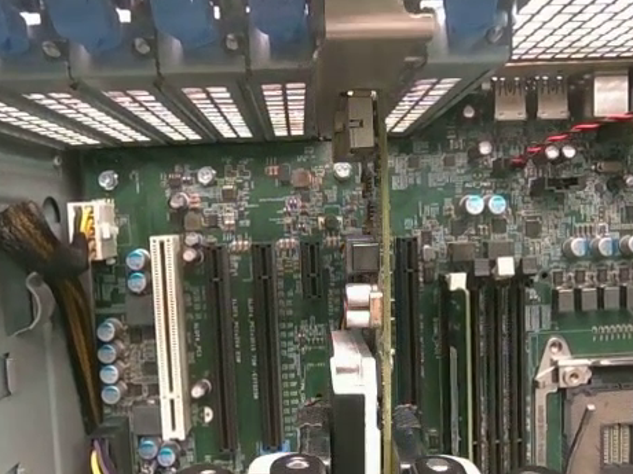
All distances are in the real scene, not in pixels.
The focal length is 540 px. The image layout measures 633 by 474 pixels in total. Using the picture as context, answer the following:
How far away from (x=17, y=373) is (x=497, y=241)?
7.70 inches

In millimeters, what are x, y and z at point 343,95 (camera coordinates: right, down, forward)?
(7, -38, 146)

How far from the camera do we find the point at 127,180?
0.769ft

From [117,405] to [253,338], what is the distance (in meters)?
0.07

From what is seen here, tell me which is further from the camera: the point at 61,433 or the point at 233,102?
the point at 61,433

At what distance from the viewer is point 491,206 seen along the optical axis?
9.11 inches

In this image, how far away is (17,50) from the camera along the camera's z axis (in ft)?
0.40

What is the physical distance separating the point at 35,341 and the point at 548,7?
0.20 m

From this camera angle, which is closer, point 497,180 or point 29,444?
point 29,444

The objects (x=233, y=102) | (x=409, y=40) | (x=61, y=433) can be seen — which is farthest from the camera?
(x=61, y=433)

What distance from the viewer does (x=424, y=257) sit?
0.779ft

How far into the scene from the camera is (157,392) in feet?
0.78

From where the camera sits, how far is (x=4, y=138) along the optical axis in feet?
0.61

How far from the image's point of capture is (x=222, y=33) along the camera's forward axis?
0.12 meters

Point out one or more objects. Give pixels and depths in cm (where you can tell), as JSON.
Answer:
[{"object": "motherboard", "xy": [256, 199], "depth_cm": 23.6}, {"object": "gpu", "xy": [357, 377]}, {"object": "blue clips", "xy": [182, 6], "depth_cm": 11.2}]

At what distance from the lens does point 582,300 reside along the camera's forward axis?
0.23m

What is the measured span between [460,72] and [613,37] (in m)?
0.08

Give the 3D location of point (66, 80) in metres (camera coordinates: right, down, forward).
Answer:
(-0.058, -0.037, 0.128)
